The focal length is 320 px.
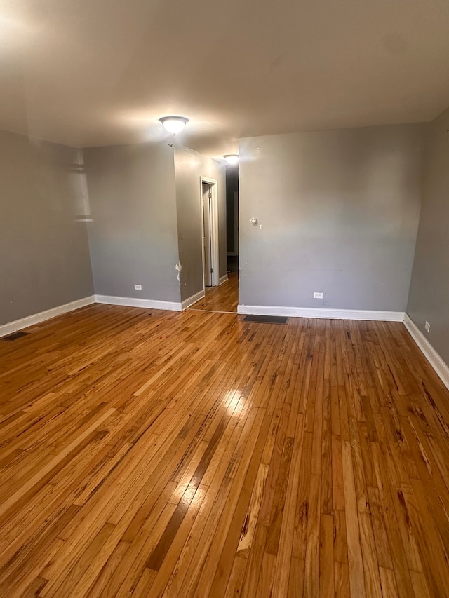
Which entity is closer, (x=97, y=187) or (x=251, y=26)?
(x=251, y=26)

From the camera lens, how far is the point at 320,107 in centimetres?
322

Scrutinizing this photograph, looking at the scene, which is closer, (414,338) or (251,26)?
(251,26)

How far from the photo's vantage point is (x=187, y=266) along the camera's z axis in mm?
5363

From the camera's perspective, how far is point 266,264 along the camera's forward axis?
15.6 feet

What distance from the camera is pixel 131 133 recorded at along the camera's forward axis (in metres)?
4.13

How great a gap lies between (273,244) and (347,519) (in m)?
3.61

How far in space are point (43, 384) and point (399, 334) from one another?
4.00 meters

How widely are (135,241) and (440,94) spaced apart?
13.8 feet

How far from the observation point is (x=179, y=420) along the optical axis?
7.87 ft

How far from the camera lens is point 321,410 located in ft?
8.21

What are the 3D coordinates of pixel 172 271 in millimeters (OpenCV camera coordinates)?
(-815, -433, 5105)

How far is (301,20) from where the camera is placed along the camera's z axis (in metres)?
1.76

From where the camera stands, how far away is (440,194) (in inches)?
133

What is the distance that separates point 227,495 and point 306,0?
8.43 feet

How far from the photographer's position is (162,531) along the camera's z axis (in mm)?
1555

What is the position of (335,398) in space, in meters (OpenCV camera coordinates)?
(0.92, 0.82, 2.66)

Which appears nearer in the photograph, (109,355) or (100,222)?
(109,355)

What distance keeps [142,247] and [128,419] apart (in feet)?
11.0

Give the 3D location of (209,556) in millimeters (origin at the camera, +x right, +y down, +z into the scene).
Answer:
(-67, 1149, 1440)

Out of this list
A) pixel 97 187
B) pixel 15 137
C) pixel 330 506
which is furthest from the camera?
pixel 97 187

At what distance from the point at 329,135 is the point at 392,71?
5.99 ft

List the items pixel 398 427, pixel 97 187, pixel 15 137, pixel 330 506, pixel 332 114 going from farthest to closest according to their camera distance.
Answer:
1. pixel 97 187
2. pixel 15 137
3. pixel 332 114
4. pixel 398 427
5. pixel 330 506
